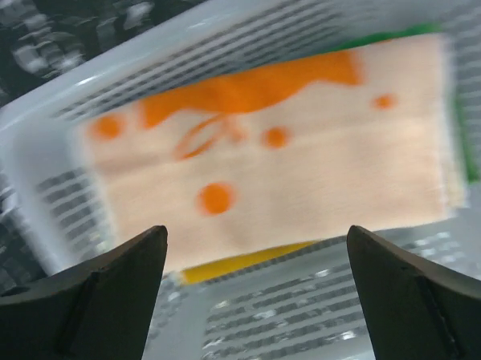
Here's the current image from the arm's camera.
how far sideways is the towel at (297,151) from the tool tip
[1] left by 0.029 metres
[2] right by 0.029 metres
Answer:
2
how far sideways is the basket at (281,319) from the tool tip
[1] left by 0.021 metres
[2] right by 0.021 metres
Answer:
2
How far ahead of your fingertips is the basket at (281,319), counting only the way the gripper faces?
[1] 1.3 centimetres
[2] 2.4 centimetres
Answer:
1
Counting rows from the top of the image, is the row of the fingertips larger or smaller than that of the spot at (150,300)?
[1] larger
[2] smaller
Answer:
2
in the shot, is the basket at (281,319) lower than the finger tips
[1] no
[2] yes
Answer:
2
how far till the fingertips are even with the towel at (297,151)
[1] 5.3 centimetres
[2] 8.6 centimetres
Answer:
2
